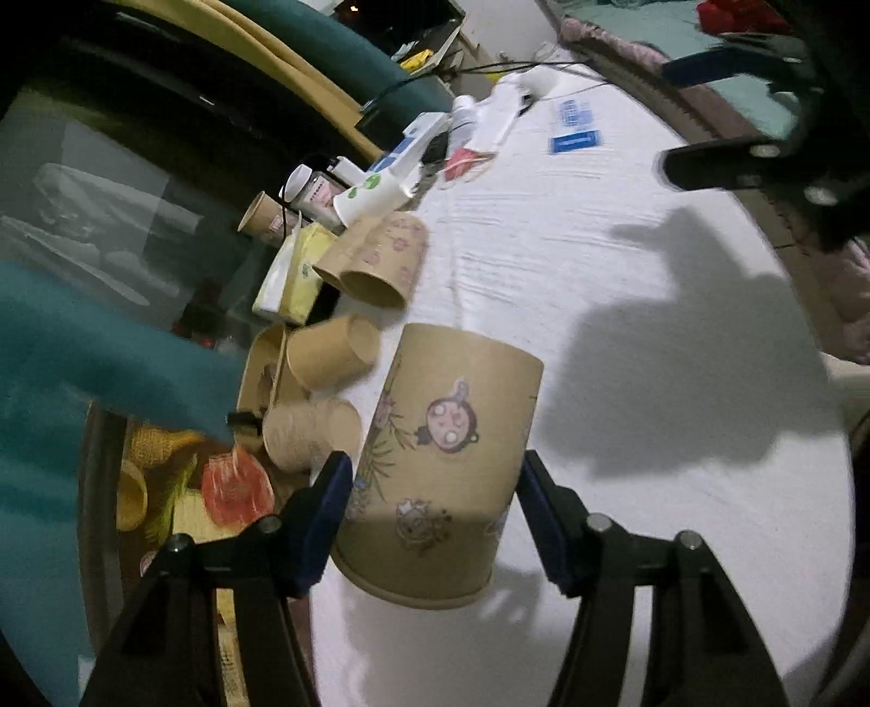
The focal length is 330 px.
<question>How wide is the brown paper cup at 448,433 from the gripper's point of view in cm?</question>
<answer>I'd say 4.8 cm.</answer>
